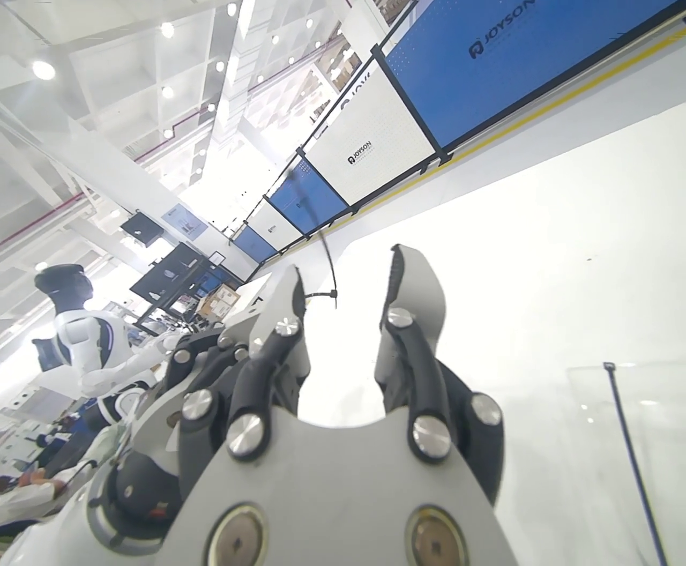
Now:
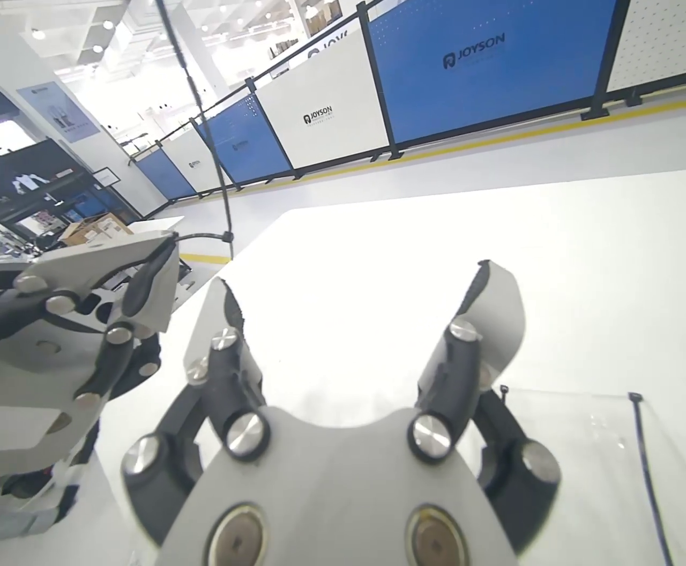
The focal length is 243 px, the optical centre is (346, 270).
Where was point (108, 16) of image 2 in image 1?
[202, 146]
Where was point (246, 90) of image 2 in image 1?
[298, 157]
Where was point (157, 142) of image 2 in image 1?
[244, 221]
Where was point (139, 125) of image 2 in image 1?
[231, 213]
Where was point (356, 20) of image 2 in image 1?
[373, 61]
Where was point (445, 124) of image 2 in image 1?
[492, 108]
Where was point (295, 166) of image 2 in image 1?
[350, 203]
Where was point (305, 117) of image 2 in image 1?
[349, 158]
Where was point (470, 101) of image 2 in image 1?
[514, 75]
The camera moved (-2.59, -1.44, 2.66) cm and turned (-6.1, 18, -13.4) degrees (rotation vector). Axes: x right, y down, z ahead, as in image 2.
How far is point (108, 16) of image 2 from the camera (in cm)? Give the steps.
Match in image 1: (202, 146)
Lens distortion: too large to triangulate
Depth: about 377.4 cm
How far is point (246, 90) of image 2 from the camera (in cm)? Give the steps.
Match in image 1: (298, 157)
Lens distortion: small
Without the rotation = (298, 157) rotated by (6.1, -18, 13.4) degrees = (243, 90)
Disparity in x = 243 - 246 = -3 px, too small to triangulate
Depth: about 247.0 cm
